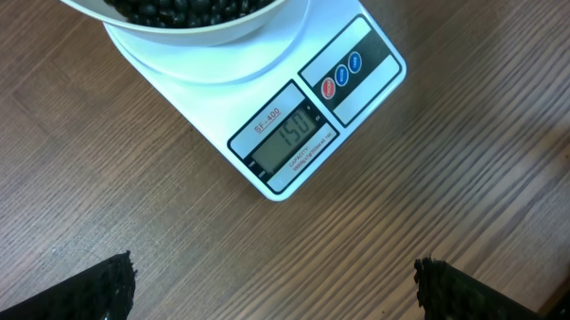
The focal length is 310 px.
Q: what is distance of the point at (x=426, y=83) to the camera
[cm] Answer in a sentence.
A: Judging by eye, the point at (x=426, y=83) is 26.3 cm from the camera.
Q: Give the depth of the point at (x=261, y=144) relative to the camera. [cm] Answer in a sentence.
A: In camera coordinates, the point at (x=261, y=144) has a depth of 22.3 cm.
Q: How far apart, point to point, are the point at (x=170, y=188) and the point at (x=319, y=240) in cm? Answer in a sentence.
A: distance from the point at (x=170, y=188) to the point at (x=319, y=240) is roughly 12.6 cm
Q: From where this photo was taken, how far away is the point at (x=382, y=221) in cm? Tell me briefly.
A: The depth of the point at (x=382, y=221) is 26.0 cm.
